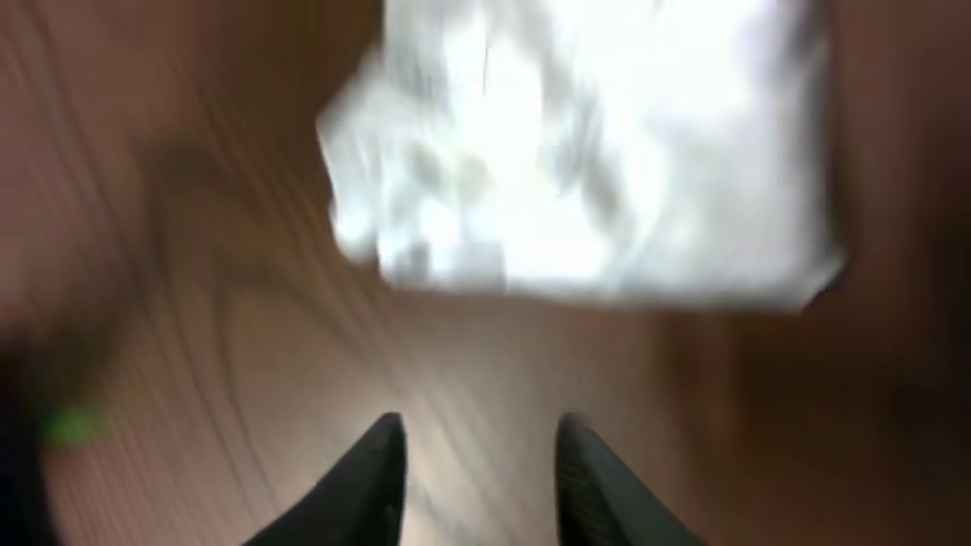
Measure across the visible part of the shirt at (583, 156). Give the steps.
Actual size ≈ 21.4 cm
Edge pixels: (323, 156), (826, 156)
Size in pixels = 826 - 323 = 503 px
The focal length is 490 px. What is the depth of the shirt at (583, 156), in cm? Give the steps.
Depth = focal length * actual size / size in pixels = 490 * 21.4 / 503 = 20.8 cm
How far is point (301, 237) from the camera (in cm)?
24.0
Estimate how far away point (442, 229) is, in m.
0.22
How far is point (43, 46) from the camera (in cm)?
32.9
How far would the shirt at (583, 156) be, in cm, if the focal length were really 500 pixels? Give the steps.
Depth = focal length * actual size / size in pixels = 500 * 21.4 / 503 = 21.3 cm
